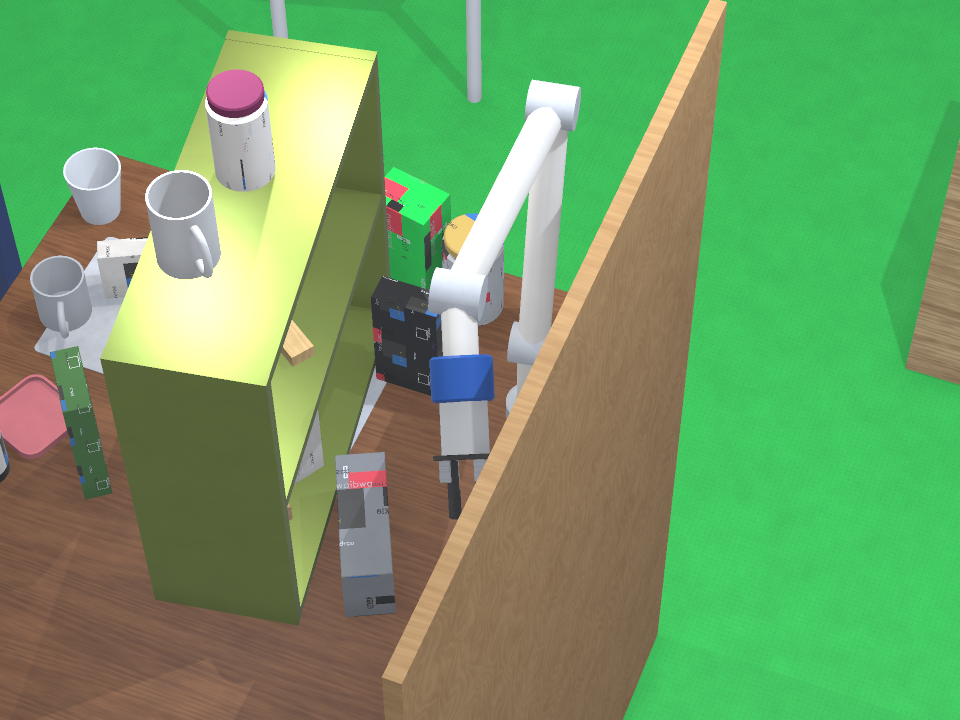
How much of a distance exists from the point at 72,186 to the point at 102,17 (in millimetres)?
1590

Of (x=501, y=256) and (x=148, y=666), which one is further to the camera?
(x=501, y=256)

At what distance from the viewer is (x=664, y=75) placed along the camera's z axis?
4542 mm

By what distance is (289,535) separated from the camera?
2670mm

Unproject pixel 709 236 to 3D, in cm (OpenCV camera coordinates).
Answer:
(43.2, -23.3, 428.5)

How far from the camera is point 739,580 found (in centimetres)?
382.5

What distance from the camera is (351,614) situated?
110.90 inches

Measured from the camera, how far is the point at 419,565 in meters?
2.867

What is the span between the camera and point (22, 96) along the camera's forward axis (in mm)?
4517

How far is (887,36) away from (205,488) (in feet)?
7.992

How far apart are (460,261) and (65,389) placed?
56.4 centimetres

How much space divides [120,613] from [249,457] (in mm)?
404

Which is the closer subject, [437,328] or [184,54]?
[437,328]

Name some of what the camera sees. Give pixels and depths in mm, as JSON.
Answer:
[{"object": "tray", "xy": [32, 417], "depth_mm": 3007}, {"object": "mug", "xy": [61, 294], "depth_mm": 3130}]

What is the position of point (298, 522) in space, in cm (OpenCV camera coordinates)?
(-23.0, 20.6, 288.7)

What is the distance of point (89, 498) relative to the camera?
2.930m

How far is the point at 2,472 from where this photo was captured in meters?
2.938
